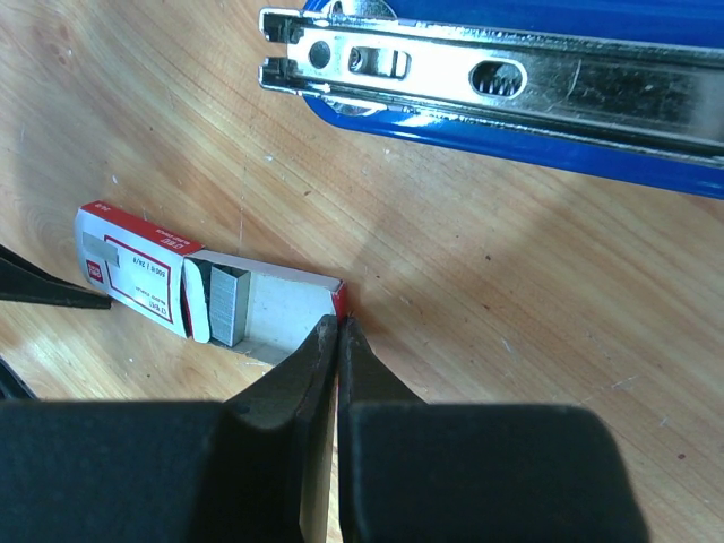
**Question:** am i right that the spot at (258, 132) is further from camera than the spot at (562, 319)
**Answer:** Yes

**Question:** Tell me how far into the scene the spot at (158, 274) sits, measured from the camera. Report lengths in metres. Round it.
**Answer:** 0.18 m or so.

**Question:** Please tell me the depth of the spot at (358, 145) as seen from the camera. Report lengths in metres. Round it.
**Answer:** Roughly 0.13 m from the viewpoint.

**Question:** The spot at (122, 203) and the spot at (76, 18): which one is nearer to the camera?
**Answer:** The closer one is the spot at (76, 18).

